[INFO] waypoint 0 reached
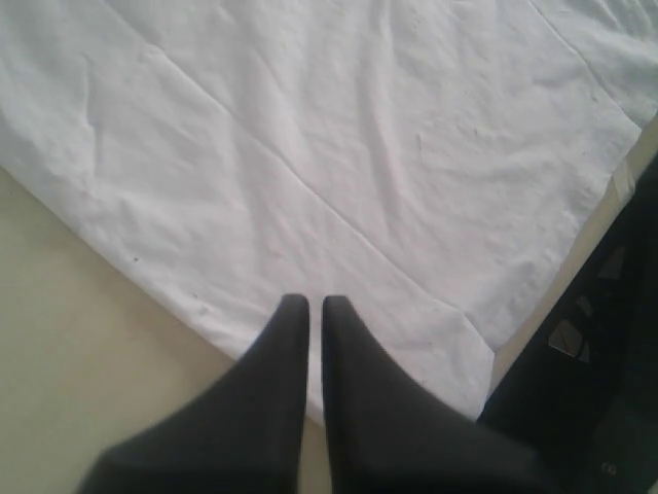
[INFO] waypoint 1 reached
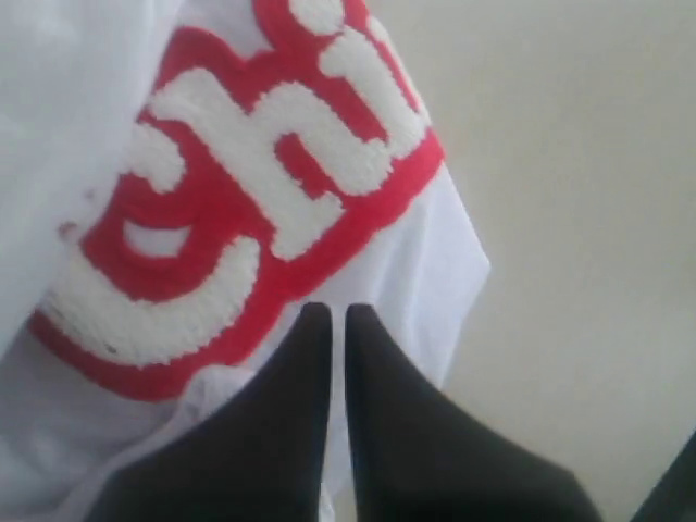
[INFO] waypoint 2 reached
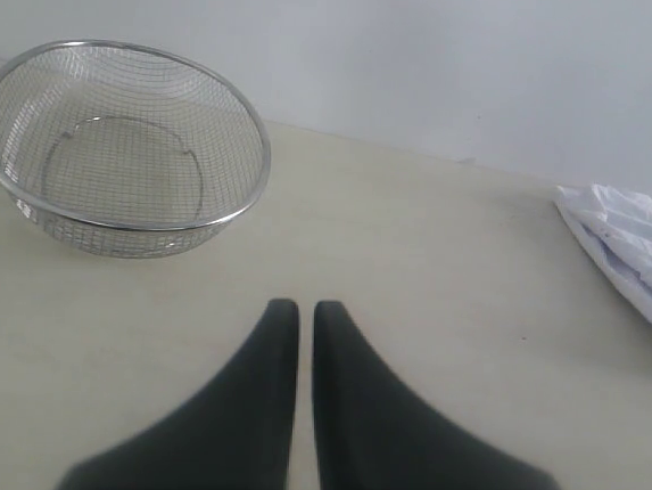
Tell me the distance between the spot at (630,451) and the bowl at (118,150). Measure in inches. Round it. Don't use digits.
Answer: Nineteen inches
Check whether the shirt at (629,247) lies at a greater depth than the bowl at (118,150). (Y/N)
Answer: Y
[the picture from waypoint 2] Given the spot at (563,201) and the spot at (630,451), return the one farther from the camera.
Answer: The spot at (563,201)
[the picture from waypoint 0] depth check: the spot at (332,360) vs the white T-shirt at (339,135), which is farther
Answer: The white T-shirt at (339,135)
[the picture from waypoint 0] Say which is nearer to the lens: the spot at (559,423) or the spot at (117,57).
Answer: The spot at (117,57)
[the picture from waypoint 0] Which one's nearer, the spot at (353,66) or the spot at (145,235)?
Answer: The spot at (145,235)
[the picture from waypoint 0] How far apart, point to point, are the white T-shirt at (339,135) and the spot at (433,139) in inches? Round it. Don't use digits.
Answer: Three inches
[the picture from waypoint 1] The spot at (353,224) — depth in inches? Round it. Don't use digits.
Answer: Seven inches
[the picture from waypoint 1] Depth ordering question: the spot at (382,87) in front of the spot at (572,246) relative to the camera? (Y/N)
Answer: Y
